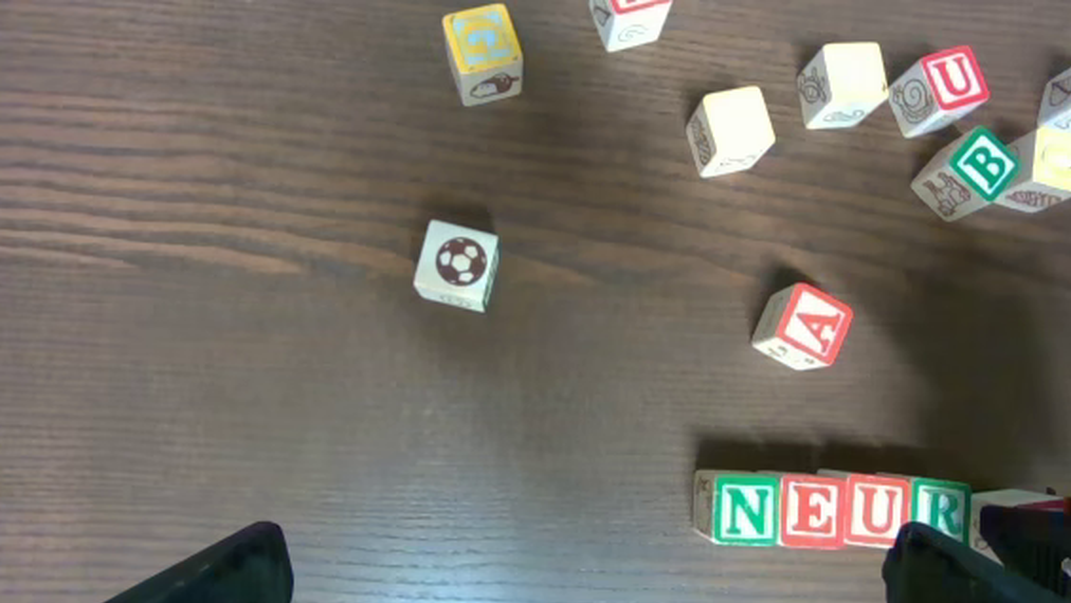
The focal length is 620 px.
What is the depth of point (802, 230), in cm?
31.8
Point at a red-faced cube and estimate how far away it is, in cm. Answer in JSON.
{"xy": [798, 338], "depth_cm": 27.8}
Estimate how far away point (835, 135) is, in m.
0.327
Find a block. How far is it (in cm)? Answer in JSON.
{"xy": [478, 29], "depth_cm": 27.7}
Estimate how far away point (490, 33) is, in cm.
27.8
